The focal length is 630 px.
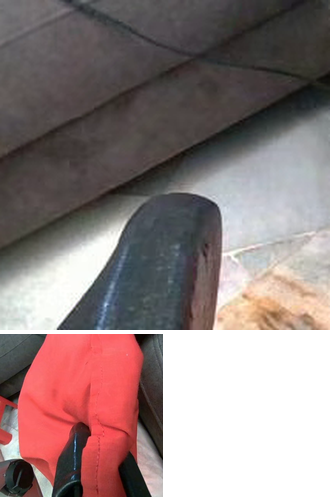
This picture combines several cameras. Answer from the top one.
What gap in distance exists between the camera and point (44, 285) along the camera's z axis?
86.9cm

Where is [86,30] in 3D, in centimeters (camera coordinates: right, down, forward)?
(-7.7, -13.7, 66.8)

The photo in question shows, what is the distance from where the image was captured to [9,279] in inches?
35.21

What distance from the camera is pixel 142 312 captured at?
0.067 m

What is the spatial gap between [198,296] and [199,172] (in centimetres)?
86.6

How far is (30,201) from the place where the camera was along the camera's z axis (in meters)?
0.795

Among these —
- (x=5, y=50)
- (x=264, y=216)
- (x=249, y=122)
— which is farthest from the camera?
(x=249, y=122)

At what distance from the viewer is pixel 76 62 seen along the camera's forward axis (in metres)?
0.681

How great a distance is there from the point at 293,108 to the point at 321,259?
0.985ft

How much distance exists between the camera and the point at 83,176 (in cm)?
80.3

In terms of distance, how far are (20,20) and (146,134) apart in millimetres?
219

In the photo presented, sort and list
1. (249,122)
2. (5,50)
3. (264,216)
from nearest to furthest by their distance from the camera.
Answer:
(5,50) < (264,216) < (249,122)

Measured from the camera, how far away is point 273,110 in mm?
985

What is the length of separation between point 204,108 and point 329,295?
0.281 meters

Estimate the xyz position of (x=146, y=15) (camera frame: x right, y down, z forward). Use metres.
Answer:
(-0.017, -0.156, 0.682)

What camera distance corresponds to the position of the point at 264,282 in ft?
2.486

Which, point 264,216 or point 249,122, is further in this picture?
point 249,122

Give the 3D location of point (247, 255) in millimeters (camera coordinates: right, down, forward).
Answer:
(105, 115, 796)

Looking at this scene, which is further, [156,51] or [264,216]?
[264,216]

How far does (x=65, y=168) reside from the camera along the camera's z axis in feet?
2.578

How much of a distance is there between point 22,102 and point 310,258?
378 mm

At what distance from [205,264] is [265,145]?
0.861 meters
